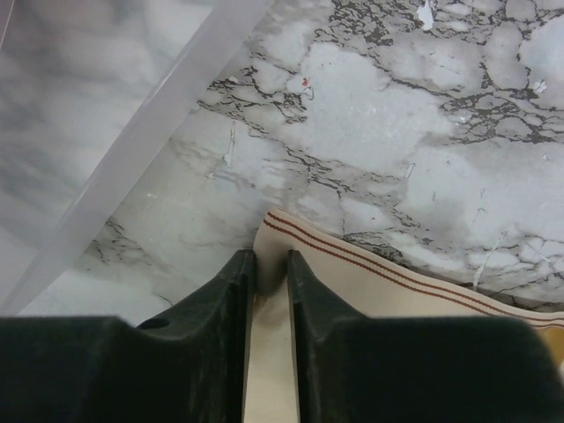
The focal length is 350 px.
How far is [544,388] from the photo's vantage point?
0.030 metres

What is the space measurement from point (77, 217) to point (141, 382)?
12.5cm

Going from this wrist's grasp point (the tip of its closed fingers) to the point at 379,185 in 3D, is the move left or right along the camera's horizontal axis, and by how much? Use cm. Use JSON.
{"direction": "right", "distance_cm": 4.6}

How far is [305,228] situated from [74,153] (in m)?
0.097

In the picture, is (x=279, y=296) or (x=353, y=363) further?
(x=279, y=296)

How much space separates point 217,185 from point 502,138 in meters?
0.120

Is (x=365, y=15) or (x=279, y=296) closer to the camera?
(x=365, y=15)

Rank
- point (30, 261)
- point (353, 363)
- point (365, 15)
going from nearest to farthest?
point (353, 363)
point (365, 15)
point (30, 261)

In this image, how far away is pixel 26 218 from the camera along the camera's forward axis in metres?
0.141

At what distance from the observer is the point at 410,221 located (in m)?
0.152

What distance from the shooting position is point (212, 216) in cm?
14.6

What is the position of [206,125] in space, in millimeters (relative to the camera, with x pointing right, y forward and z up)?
(-30, 134, 34)

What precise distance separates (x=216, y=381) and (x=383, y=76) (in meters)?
0.119

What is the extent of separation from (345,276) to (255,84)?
0.090 metres

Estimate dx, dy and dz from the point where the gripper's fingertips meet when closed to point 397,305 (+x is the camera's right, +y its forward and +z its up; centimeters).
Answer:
(5.9, 1.3, -2.3)

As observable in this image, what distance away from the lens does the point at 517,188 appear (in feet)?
0.490

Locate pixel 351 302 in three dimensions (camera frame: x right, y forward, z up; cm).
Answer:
(3.1, 16.1, -4.1)

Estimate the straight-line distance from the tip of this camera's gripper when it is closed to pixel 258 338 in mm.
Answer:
44

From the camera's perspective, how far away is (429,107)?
0.448 ft

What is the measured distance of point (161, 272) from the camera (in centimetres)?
15.3

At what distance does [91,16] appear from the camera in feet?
0.392

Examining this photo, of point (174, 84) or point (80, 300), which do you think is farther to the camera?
point (80, 300)

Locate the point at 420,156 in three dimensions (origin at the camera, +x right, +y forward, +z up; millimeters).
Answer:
(56, 143, 24)

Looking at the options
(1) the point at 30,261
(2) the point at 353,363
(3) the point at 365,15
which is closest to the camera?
(2) the point at 353,363

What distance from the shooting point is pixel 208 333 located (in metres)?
0.066

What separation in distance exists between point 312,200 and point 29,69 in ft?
0.382

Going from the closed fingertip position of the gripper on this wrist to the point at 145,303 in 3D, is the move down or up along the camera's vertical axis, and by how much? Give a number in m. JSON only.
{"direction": "down", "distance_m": 0.022}
